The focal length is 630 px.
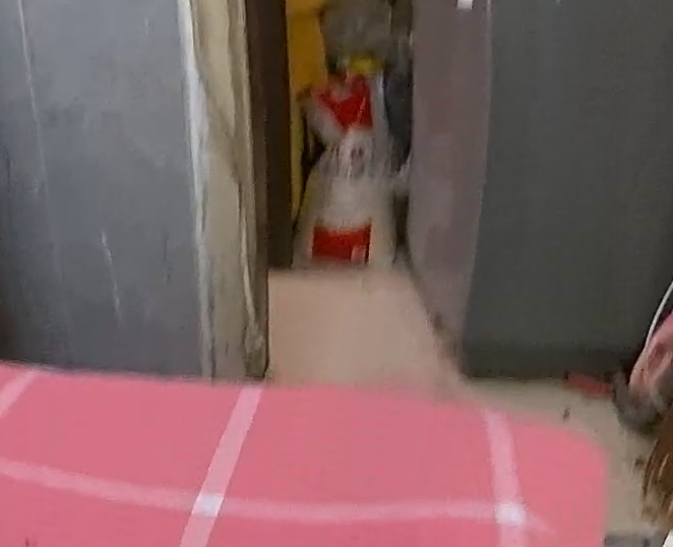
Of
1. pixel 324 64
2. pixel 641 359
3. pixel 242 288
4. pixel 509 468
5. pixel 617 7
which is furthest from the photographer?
pixel 324 64

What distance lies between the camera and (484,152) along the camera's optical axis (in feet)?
3.053

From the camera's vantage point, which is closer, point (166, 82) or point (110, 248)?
point (166, 82)

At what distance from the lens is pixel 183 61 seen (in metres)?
0.533

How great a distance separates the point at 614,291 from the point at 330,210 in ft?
2.247

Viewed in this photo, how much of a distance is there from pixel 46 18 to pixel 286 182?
2.973 ft

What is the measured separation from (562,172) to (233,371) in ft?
1.971

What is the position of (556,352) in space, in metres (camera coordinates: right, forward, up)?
(0.399, 1.069, -0.122)

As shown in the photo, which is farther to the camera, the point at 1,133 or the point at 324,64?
the point at 324,64

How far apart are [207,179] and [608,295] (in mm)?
748

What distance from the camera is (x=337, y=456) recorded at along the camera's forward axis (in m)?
0.217

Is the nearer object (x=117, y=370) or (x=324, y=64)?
(x=117, y=370)

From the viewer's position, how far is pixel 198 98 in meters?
0.552

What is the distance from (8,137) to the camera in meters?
0.546

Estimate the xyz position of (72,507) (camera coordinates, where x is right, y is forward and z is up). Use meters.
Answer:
(-0.087, 0.186, -0.078)

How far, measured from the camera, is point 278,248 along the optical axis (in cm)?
143.6

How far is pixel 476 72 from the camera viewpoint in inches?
36.42

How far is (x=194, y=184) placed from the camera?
58.2cm

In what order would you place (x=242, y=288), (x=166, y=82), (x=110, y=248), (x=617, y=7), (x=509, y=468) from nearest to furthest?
(x=509, y=468), (x=166, y=82), (x=110, y=248), (x=242, y=288), (x=617, y=7)

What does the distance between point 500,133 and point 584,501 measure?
76.3cm

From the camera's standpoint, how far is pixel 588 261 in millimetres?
996

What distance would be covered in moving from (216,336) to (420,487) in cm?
48.5

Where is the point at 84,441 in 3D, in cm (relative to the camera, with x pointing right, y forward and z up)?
(-9.5, 21.7, -6.3)
